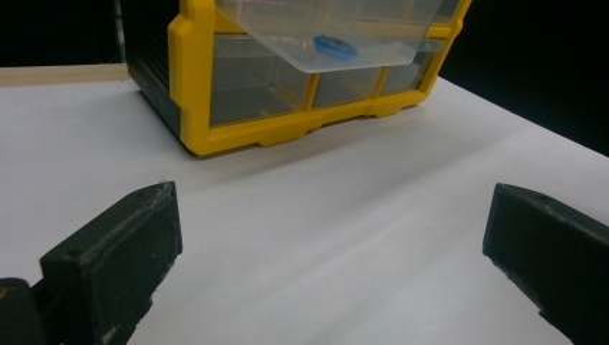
Question: The surface at (461, 242) — depth?
Answer: 271 mm.

Question: is the surface at (494, 245) further away than 41 mm from cam
Answer: Yes.

Question: Could you check if the surface at (400, 91) is closer to the camera than 1000 mm?
Answer: Yes.

Question: Please give distance of the surface at (263, 291) from the surface at (168, 260).
Answer: 126 mm.

